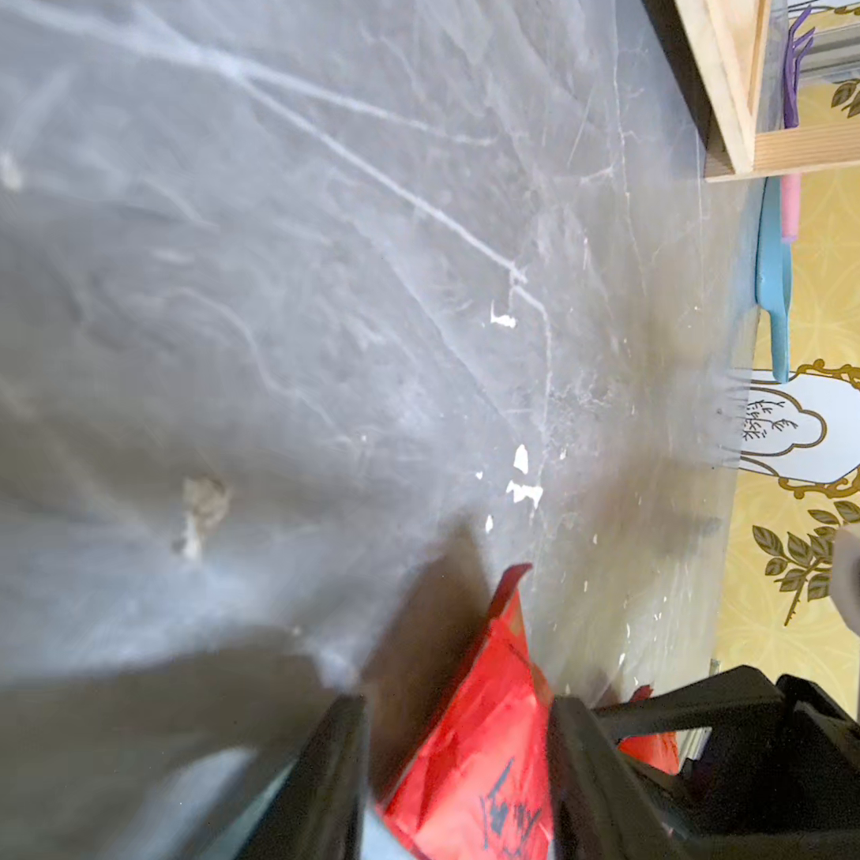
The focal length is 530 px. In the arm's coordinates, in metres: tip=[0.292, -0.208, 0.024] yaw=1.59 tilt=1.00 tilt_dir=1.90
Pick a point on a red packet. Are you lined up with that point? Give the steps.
Red packet: at (465, 811)
Where the gripper would land if lowered vertically: (365, 682)
Gap right in the image ~ 0.008 m
Gap up in the image ~ -0.026 m
Image right, in the arm's axes = (cos(yaw), sin(yaw)) = (cos(1.59), sin(1.59)) = (-0.019, 1.000)
Image up, in the arm's axes = (-sin(yaw), cos(yaw)) = (-1.000, -0.019)
Move = gap right * image right + gap up * image up = 0.008 * (-0.019, 1.000) + (-0.026) * (-1.000, -0.019) = (0.026, 0.008) m
Target = tip + move = (0.292, -0.208) + (0.026, 0.008) = (0.318, -0.200) m
Distance to move = sqrt(0.026**2 + 0.008**2) = 0.027 m
Lined up (within 0.02 m)? 0.027 >= 0.02, so no
